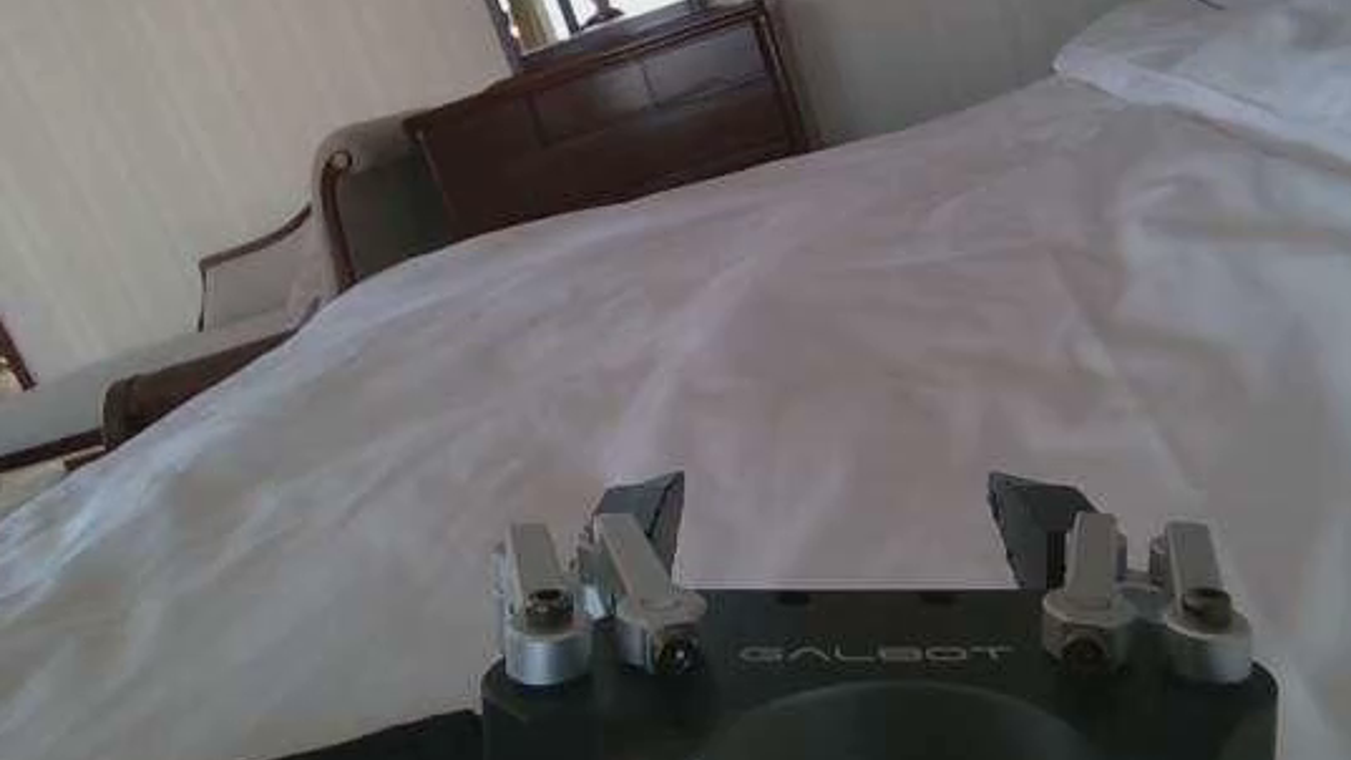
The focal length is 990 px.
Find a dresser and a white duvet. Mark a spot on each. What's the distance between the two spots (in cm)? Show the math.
Dresser: pixel (685, 101), depth ≈ 290.9 cm
White duvet: pixel (1249, 303), depth ≈ 45.0 cm
Gap across the image ≈ 75.1 cm
Depth gap = 290.9 - 45.0 = 245.9 cm
Straight-line distance = √(gap across the image² + depth gap²) = √(75.1² + 245.9²) = 257.1 cm
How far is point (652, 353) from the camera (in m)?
0.646
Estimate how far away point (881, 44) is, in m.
3.271
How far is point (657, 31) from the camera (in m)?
2.873
